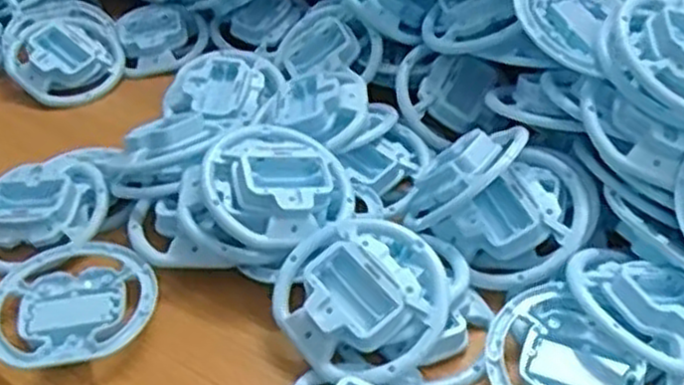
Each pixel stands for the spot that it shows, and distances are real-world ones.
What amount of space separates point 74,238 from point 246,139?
5.59 inches

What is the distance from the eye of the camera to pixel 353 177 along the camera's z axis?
569 mm

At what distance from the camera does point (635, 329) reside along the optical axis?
1.491 feet

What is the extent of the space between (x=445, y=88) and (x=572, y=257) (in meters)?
0.192

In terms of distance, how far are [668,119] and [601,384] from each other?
16.8cm

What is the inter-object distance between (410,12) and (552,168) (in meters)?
0.200

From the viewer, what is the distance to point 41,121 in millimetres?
690

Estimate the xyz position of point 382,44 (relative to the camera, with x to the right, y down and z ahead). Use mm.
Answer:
(34, -126, 667)

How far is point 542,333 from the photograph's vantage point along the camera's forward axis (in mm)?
469

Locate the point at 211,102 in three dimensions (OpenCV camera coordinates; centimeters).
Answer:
(-10.5, -7.2, 62.5)

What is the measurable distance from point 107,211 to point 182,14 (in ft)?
0.879

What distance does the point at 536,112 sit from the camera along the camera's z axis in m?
0.552

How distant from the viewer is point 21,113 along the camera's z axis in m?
0.697

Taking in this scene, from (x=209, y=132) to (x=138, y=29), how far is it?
0.245 meters

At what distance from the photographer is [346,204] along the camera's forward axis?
53.0cm

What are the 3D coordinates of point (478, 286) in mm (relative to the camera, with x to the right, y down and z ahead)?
(88, 60, 509)

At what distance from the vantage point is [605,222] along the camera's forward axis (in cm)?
54.1

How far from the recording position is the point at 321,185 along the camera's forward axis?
520 millimetres
